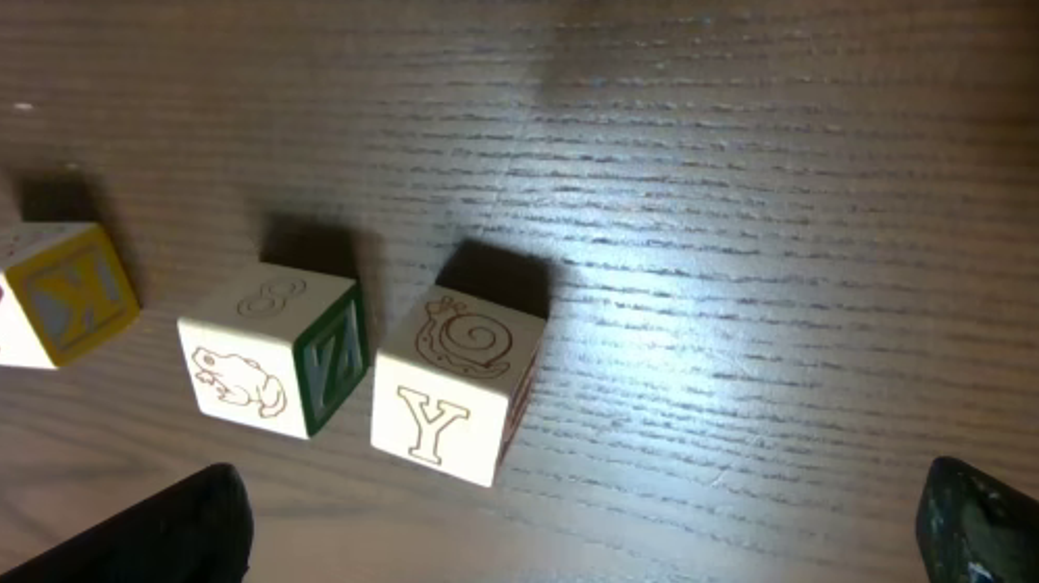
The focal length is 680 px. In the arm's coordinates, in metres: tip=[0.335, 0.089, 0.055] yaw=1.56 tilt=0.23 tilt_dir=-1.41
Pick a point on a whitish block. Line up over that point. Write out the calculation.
Whitish block: at (454, 375)
Spot straight below the gripper: (637, 296)
Gap right in the picture: about -0.033 m
Gap up in the picture: about -0.008 m
Picture right, in the arm's axes = (cos(yaw), sin(yaw)) = (cos(1.56), sin(1.56)) = (0.011, 1.000)
Picture up, in the arm's axes = (-sin(yaw), cos(yaw)) = (-1.000, 0.011)
Move = gap right * picture right + gap up * picture up = -0.033 * (0.011, 1.000) + (-0.008) * (-1.000, 0.011) = (0.008, -0.033) m
Target = tip + move = (0.335, 0.089) + (0.008, -0.033) = (0.343, 0.056) m
Length of the move = sqrt(0.008^2 + (-0.033)^2) = 0.034 m
Lined up before moving (within 0.02 m)? 0.034 >= 0.02, so no
